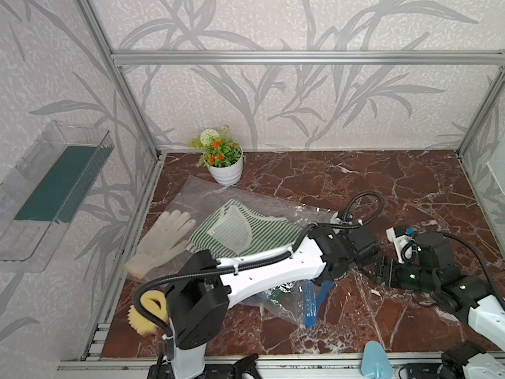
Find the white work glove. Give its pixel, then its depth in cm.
(170, 227), 101.6 cm
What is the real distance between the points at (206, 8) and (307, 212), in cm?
63.3
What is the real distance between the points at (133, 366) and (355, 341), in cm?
54.6
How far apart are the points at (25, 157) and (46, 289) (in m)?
0.308
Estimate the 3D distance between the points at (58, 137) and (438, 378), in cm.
106.7
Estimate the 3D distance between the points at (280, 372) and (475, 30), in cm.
105.7
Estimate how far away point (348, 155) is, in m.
1.224
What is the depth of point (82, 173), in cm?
68.0
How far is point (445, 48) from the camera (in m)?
0.970
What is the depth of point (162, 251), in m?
0.964
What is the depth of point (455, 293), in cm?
58.8
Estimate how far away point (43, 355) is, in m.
0.736
